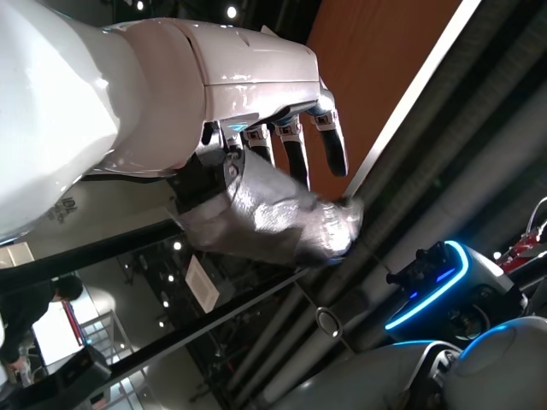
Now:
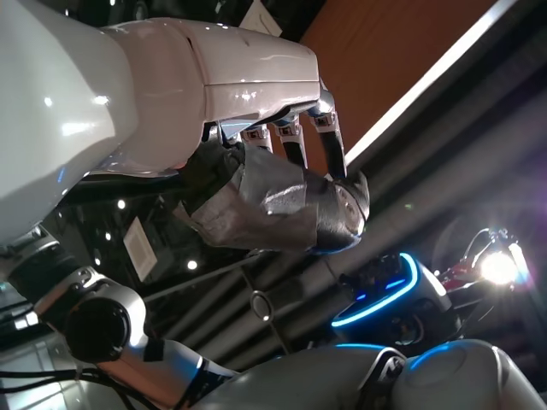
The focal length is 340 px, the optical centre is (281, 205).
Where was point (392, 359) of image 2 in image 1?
[444, 352]
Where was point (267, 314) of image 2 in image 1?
[336, 330]
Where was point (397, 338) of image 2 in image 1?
[459, 333]
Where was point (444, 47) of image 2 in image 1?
[446, 18]
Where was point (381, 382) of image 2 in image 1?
[433, 378]
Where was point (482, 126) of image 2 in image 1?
[524, 90]
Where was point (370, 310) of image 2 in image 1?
[421, 306]
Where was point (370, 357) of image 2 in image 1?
[417, 352]
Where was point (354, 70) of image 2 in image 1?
[359, 66]
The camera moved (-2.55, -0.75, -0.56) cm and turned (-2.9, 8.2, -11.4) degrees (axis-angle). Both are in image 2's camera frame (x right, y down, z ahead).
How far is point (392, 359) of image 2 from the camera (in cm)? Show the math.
Same point in image 1: (444, 352)
Lens distortion: small
With the camera's turn undone = (444, 352) rotated by (2.9, -8.2, 11.4) degrees = (358, 348)
Disparity in x = 358 - 392 = -34 px
Pixels from centre = 358 - 281 = 77 px
Depth = (focal length * move right - pixels from centre * move ahead) / disparity = (340 * (-2.55) - 77 * (-0.56)) / (-34) = (-867 - (-43.12)) / (-34) = -823.88 / (-34) = 24.2 cm
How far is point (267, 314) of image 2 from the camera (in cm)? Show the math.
Same point in image 1: (336, 330)
Lens distortion: small
With the camera's turn undone = (336, 330) rotated by (2.9, -8.2, 11.4) degrees = (263, 313)
Disparity in x = 263 - 267 = -4 px, too small to triangulate
Depth by eye ≈ 264.1 cm
